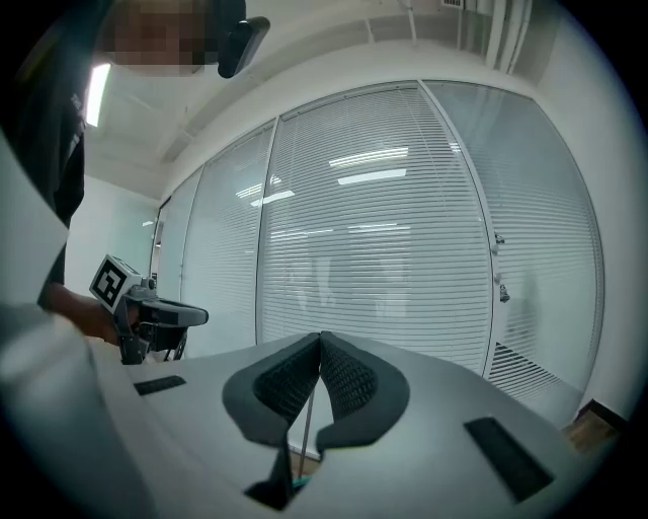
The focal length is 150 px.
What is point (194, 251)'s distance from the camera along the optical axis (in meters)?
1.139

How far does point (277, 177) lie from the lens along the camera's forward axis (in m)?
0.872

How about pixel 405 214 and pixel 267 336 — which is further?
pixel 267 336

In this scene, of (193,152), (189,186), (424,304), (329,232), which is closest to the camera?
(424,304)

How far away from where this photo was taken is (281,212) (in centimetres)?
81.5

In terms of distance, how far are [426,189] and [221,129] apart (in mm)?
2430

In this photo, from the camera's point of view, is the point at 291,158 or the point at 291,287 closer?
the point at 291,287

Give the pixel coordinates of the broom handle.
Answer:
(307, 427)

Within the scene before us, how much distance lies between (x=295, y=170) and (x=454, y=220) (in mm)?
845

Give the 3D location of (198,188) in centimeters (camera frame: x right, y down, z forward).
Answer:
(-135.8, -75.3, 133.2)

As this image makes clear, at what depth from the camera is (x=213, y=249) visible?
3.335 feet

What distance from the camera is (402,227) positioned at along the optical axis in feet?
1.878

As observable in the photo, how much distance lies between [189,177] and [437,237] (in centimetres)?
267.6

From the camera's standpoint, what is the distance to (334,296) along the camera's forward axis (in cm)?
64.2

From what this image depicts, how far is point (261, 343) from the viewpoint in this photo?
749 millimetres

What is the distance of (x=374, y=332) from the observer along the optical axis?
0.558 meters

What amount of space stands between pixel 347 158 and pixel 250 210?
659 mm

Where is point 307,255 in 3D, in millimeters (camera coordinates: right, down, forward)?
(-72, -3, 718)
